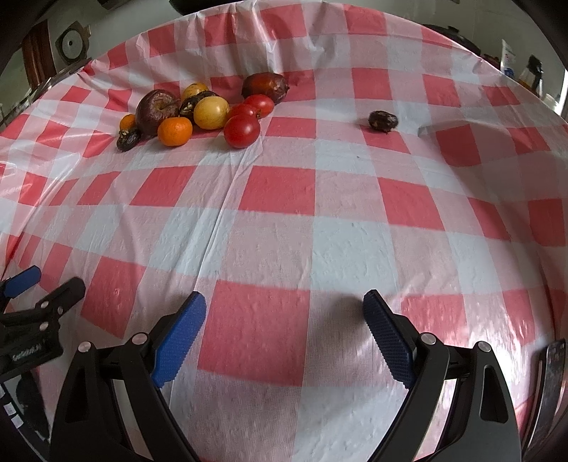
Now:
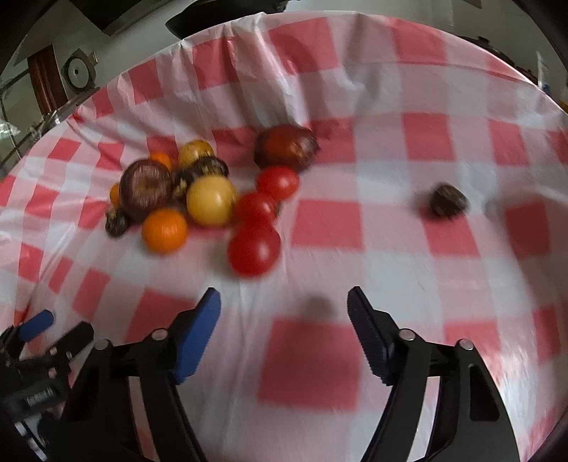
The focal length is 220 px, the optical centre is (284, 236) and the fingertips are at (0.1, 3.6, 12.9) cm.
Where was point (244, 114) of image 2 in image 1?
[235, 66]
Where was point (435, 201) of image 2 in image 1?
[371, 118]
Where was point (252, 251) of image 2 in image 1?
[240, 130]
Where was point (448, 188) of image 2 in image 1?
[383, 112]
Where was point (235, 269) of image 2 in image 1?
[228, 139]
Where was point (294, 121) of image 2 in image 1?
[272, 71]
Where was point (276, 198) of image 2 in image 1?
[258, 109]
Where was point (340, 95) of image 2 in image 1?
[306, 55]
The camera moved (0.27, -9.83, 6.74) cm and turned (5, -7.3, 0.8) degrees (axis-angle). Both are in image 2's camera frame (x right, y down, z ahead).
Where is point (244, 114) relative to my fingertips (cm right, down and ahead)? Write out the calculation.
Same point in image 1: (235, 66)
Lens distortion: too large to triangulate
Estimated depth ≈ 21.6 cm
Right of the camera ≈ -4.6 cm
Down from the camera ≈ -13.7 cm
From the fingertips = (right, down, depth) − fingertips = (-4.6, -13.7, 21.6) − (0.1, 3.6, 12.9) = (-4.7, -17.3, 8.7) cm
Is that point where the fingertips would close? no
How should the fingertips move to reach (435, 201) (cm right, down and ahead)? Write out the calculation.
Same point in image 1: (371, 118)
Lens distortion: too large to triangulate
Estimated depth ≈ 16.0 cm
Right of the camera ≈ 13.4 cm
Down from the camera ≈ -3.1 cm
From the fingertips = (right, down, depth) − fingertips = (13.4, -3.1, 16.0) − (0.1, 3.6, 12.9) = (13.3, -6.7, 3.1) cm
Is that point where the fingertips would close? no
